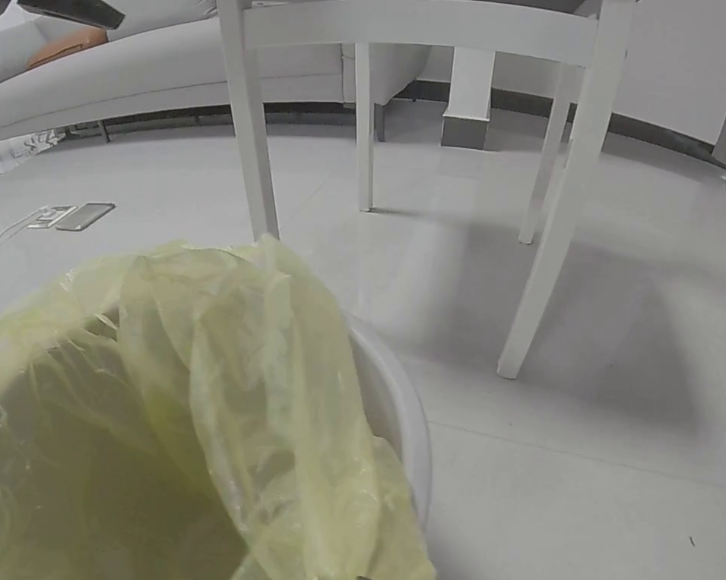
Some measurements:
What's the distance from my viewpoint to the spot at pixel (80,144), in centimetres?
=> Approx. 165.2 cm
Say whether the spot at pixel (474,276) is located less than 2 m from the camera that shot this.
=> Yep
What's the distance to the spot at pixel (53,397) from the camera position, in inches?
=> Approx. 6.1 in
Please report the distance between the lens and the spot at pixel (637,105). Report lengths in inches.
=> Approx. 64.2 in
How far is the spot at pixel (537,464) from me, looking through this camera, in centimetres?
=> Approx. 38.2 cm
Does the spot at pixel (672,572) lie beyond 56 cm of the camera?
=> Nope
